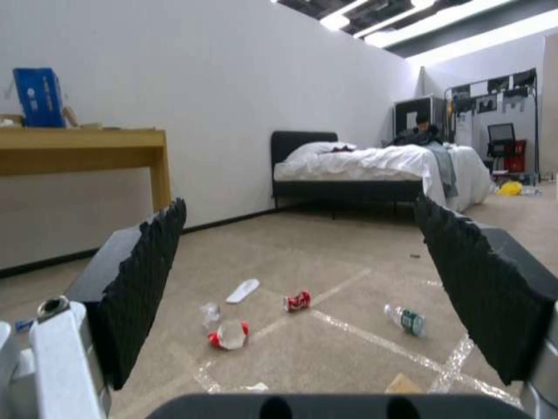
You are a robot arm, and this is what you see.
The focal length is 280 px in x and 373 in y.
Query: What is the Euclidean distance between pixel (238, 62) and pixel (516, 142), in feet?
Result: About 15.9 ft
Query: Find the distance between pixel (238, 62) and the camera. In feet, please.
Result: About 11.0 ft
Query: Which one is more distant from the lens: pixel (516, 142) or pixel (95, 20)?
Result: Pixel (516, 142)
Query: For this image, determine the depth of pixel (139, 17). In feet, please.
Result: About 8.5 ft
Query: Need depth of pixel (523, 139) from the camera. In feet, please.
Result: About 15.4 ft
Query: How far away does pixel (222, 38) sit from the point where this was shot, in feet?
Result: About 10.5 ft
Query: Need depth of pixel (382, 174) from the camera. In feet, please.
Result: About 8.6 ft
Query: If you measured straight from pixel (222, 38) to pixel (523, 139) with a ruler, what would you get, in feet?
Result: About 16.4 ft
